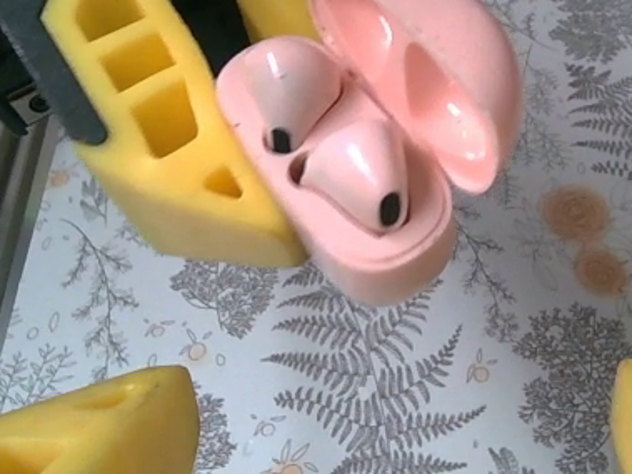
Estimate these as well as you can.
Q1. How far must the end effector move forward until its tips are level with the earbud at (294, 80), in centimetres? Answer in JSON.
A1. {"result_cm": 2.2}

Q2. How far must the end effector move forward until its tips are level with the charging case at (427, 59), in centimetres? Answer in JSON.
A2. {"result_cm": 2.0}

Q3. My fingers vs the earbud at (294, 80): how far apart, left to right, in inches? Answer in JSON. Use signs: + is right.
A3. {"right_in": -0.6}

